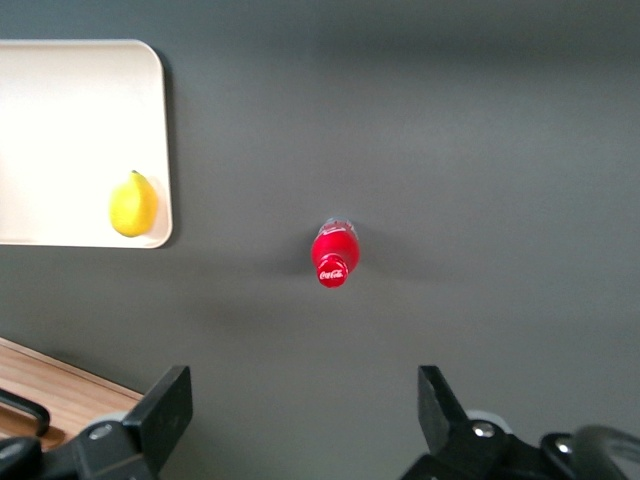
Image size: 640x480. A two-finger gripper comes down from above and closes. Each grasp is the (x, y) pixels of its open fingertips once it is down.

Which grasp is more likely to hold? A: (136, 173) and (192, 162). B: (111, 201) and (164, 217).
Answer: B

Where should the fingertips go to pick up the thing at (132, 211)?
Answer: [[106, 203], [170, 210]]

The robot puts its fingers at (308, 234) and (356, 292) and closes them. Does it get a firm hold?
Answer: Yes

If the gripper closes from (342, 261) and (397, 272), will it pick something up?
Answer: No

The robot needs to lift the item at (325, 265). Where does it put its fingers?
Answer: [[305, 253], [360, 261]]

